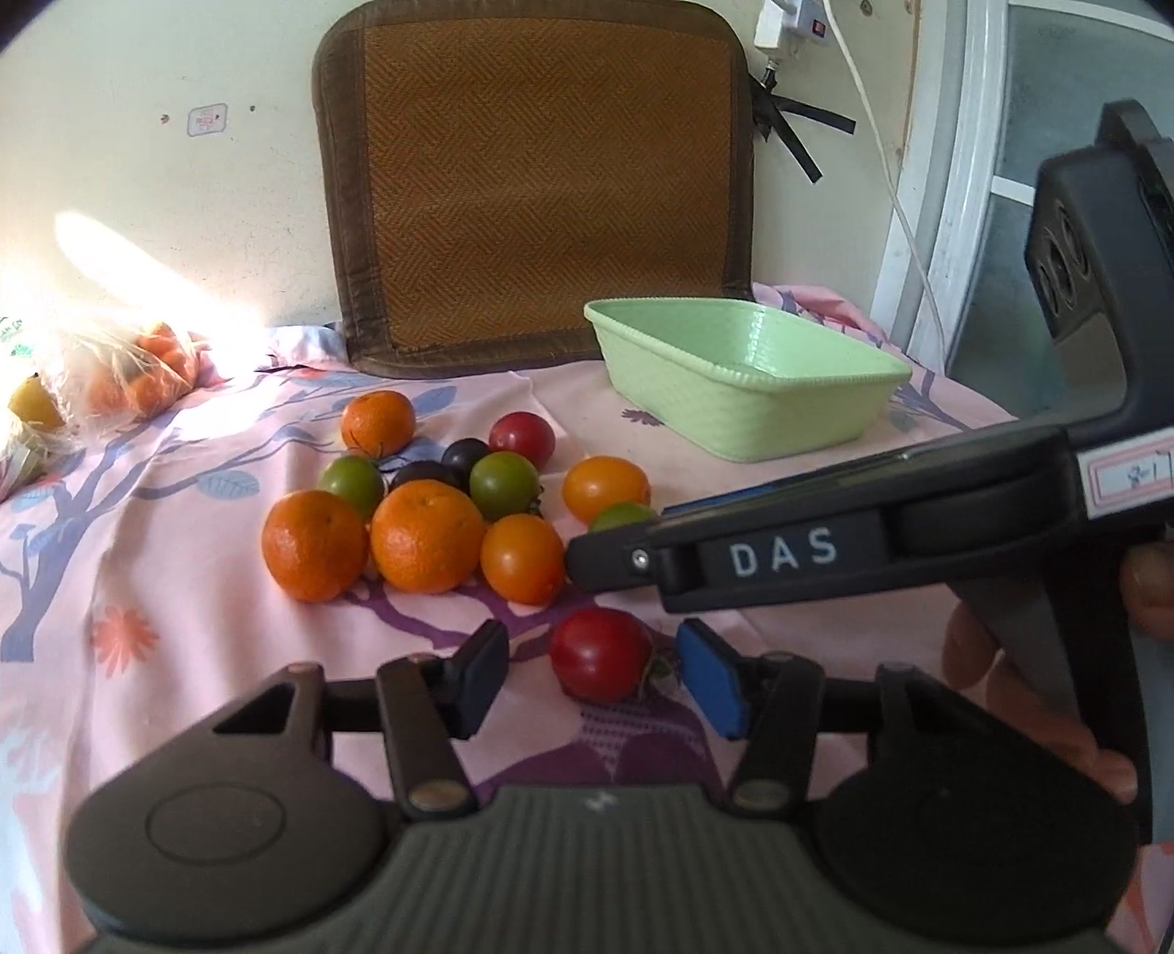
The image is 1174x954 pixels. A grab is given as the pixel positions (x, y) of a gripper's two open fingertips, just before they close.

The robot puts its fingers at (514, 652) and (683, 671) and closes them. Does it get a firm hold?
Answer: Yes

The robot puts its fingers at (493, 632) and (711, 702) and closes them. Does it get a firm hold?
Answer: Yes

